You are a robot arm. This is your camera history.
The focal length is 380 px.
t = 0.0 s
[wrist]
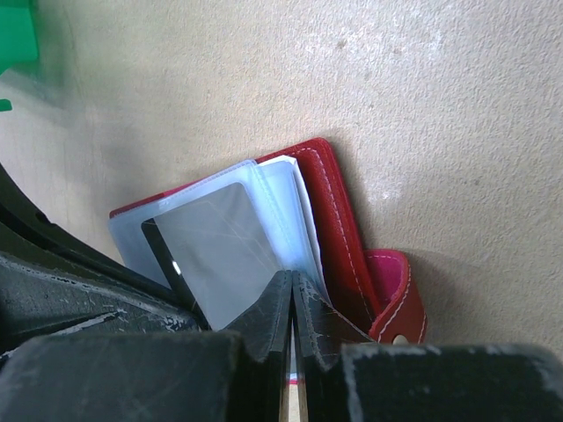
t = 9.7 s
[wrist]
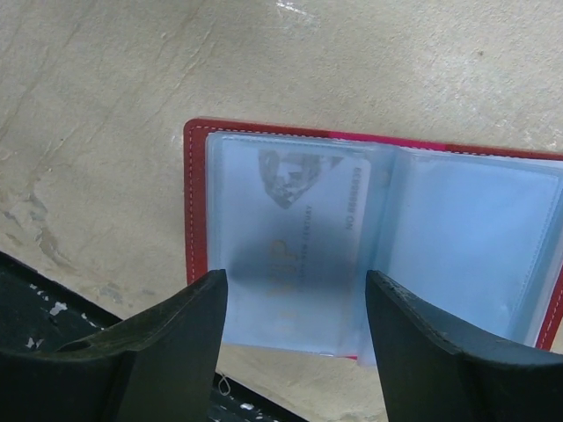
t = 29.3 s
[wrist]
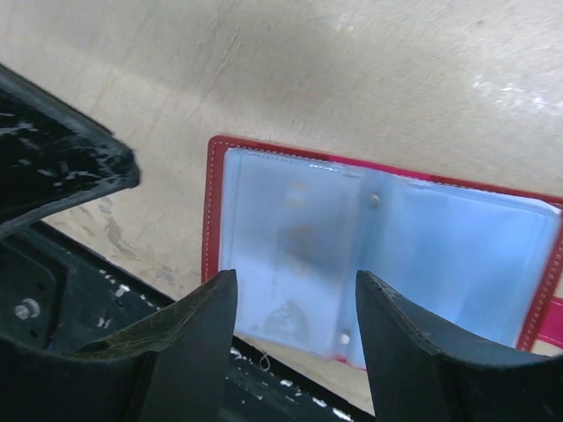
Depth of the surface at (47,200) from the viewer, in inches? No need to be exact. Depth: 4 inches.
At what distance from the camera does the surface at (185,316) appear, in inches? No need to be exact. Depth: 4 inches.
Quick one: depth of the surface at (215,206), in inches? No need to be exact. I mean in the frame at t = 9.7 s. It's 6 inches away.
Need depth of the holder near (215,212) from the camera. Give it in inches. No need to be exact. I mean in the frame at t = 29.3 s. 8 inches from the camera.
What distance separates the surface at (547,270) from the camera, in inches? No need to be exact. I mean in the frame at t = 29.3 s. About 6 inches.
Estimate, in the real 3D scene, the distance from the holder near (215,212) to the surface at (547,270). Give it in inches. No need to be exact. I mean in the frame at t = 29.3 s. approx 6 inches
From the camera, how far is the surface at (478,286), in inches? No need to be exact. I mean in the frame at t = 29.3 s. Depth: 6 inches.
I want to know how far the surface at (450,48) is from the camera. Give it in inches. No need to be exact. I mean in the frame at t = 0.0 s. The camera is 4 inches from the surface at (450,48).
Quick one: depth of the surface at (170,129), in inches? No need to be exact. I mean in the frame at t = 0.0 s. 7 inches or so.
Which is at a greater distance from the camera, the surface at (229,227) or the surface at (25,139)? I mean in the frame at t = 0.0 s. The surface at (25,139) sits farther back.
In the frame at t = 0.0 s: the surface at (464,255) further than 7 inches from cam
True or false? false
